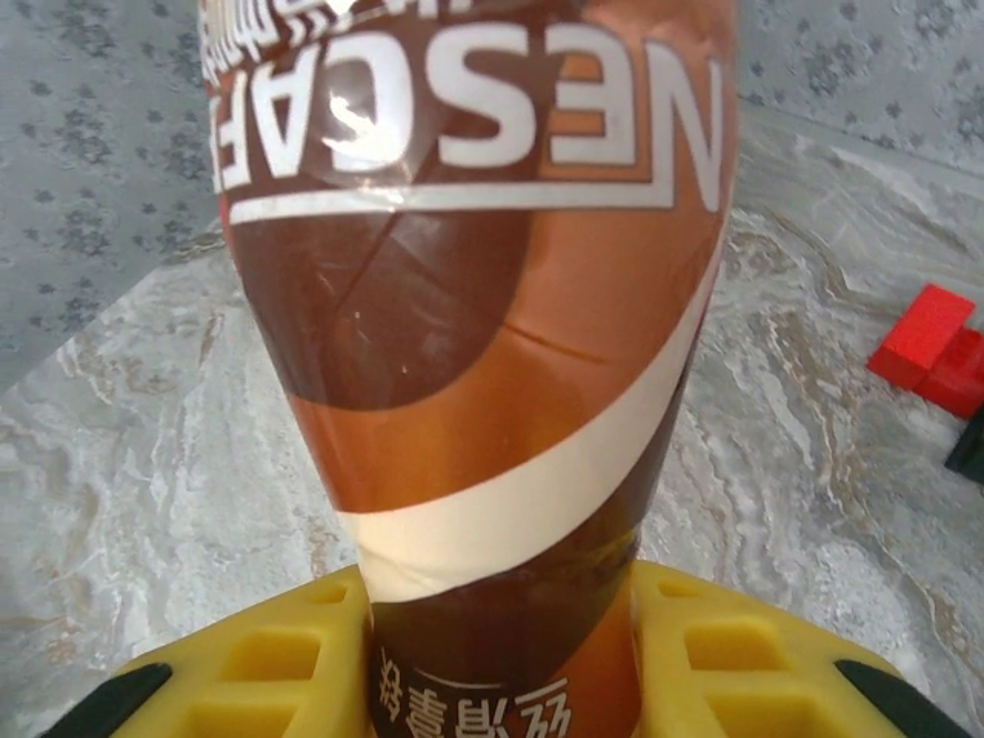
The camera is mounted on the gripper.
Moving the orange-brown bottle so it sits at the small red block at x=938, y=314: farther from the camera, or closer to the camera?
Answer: farther
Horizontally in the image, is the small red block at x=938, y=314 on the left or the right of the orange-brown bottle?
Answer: right
